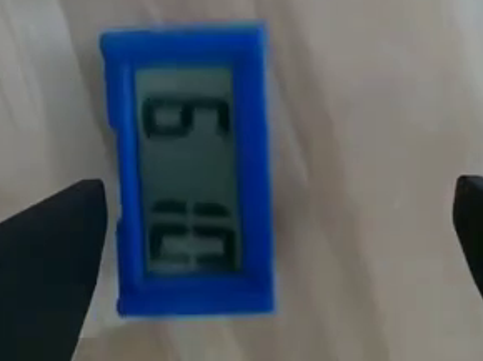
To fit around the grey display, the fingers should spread 2 cm.
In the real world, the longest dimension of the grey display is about 4 cm.
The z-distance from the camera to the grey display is 12 cm.
